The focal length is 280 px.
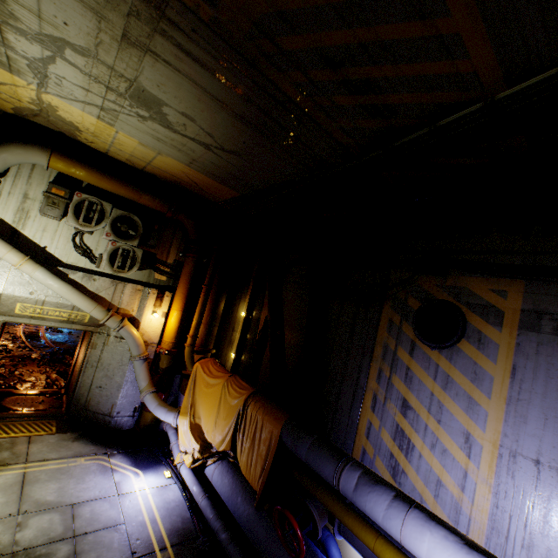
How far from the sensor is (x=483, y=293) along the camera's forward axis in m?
4.33

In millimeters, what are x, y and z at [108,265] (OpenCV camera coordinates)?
(-4415, -350, 7227)

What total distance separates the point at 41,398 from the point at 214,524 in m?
6.77

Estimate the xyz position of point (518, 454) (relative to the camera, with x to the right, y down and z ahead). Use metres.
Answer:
(3.09, 2.27, 3.60)

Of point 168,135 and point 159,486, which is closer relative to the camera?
point 168,135

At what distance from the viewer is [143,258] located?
827 cm

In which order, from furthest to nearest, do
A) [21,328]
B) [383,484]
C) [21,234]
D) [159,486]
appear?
[21,328] → [21,234] → [159,486] → [383,484]

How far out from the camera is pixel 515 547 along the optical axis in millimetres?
3418

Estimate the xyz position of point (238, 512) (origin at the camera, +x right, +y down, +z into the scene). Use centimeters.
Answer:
(-77, 444, 532)

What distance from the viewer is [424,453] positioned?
14.4 ft

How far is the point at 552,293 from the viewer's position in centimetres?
375

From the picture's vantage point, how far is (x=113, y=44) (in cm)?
363

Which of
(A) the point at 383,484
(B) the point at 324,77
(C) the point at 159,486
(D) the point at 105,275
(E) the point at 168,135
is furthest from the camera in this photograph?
(D) the point at 105,275

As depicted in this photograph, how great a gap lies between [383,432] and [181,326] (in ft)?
20.0

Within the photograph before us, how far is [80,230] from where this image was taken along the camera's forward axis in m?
7.27

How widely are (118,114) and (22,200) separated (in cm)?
355

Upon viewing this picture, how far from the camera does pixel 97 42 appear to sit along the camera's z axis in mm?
3650

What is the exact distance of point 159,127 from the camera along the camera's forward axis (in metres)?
5.34

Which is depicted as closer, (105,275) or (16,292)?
(16,292)

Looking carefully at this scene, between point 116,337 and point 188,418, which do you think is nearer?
point 188,418

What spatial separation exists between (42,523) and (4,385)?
5.68 m

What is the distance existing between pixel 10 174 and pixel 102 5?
541 cm

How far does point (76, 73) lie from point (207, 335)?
6665 millimetres
